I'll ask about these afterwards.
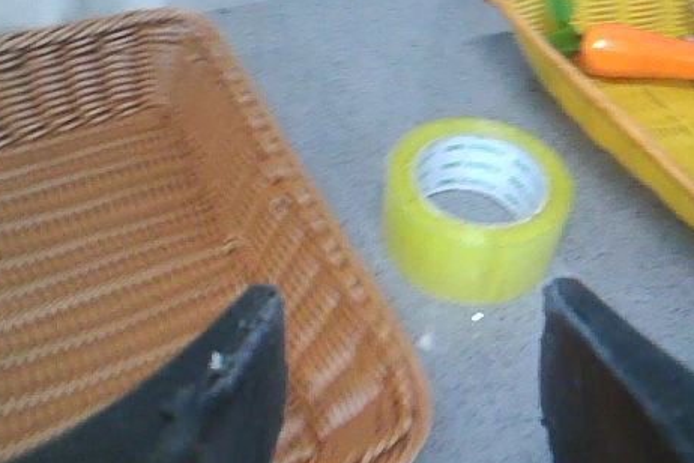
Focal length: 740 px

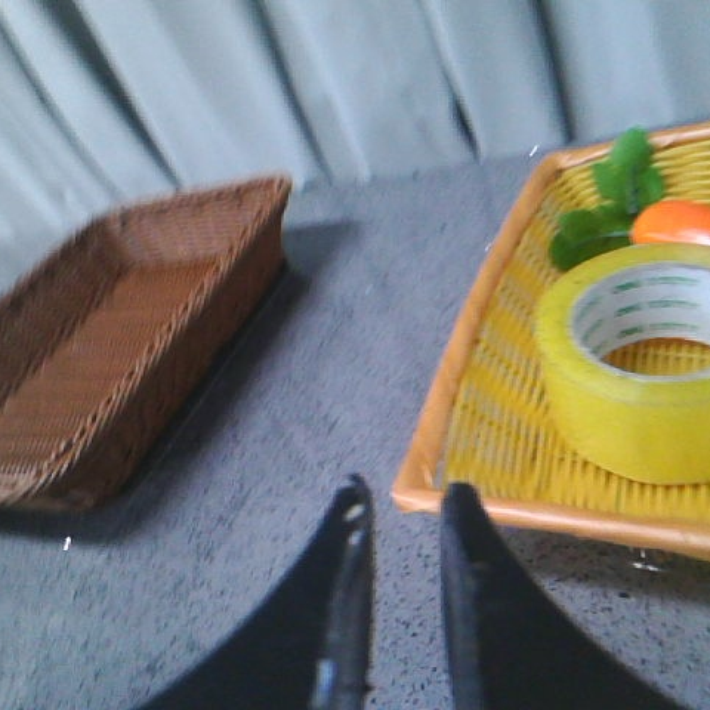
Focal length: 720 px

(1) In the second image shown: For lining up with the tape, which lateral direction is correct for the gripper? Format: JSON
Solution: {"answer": "right"}
